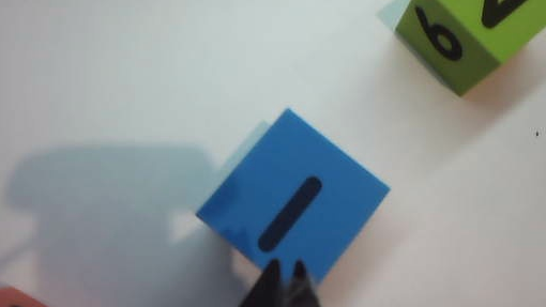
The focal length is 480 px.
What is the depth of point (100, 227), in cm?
21.1
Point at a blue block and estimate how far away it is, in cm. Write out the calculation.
Position in the image: (293, 211)
Opposite edges: (249, 258), (338, 148)
Apparent size = √((338 - 249)² + (258 - 148)²) = 141 px
Physical size ≈ 4.9 cm
Distance from the camera = focal length · physical size / apparent size = 480 · 4.9 / 141 = 16.7 cm
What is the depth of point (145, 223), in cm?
21.3
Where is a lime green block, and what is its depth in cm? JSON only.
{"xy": [484, 4], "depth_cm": 20.4}
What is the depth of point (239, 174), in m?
0.174
